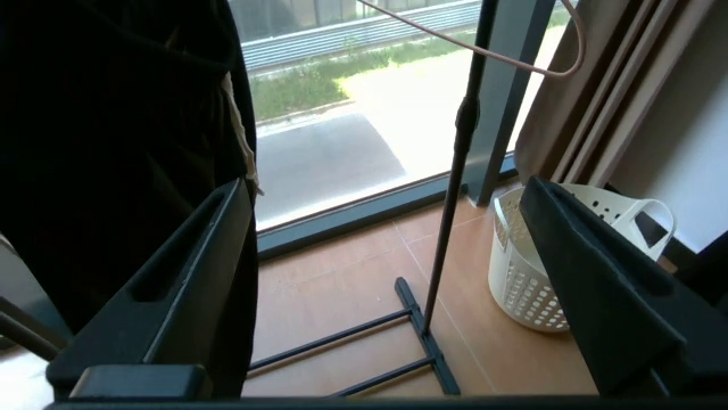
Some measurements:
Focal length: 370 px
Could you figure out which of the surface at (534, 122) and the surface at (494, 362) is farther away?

the surface at (534, 122)

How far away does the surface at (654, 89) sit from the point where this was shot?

1.052 m

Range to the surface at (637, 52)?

1.022 m

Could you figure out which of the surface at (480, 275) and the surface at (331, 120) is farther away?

the surface at (480, 275)

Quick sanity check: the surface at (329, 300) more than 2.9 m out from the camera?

no

